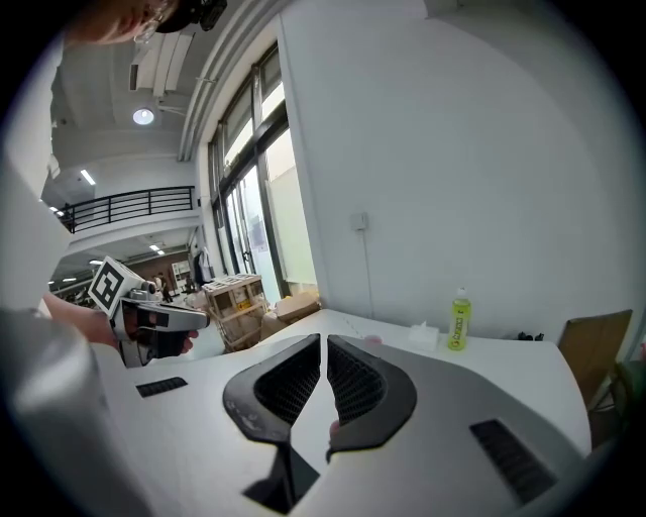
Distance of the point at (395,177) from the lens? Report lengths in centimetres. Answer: 60.5 cm
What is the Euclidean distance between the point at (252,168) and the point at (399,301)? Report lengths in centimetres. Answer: 239.6 cm
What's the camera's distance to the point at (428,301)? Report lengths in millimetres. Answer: 612 mm
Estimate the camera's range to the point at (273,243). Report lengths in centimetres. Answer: 180.7 cm
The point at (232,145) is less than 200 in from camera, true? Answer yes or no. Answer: yes
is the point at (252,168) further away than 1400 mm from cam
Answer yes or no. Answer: yes
